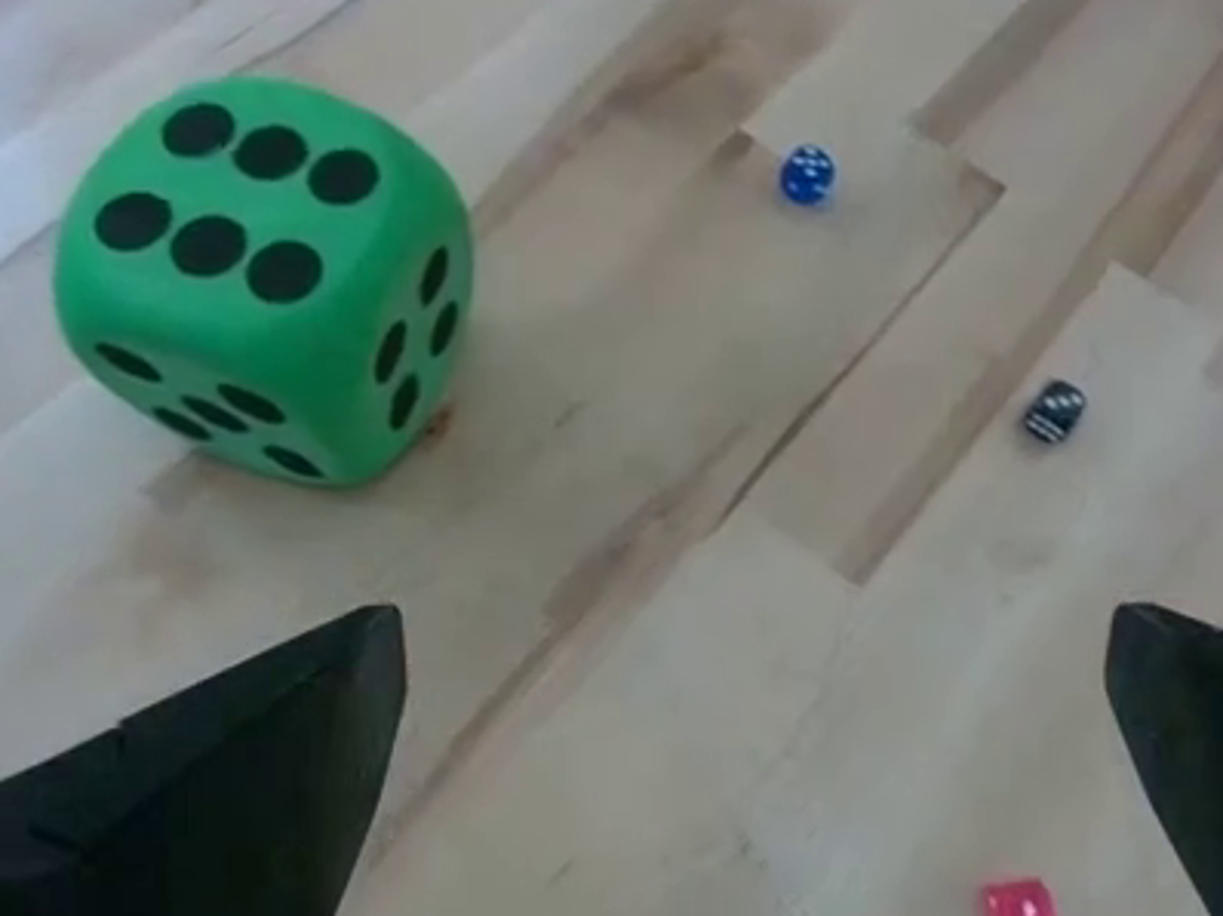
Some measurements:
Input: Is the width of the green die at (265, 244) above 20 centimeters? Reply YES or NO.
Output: NO
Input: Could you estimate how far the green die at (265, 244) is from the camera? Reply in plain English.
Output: The distance from the camera to the green die at (265, 244) is 22.5 centimeters.
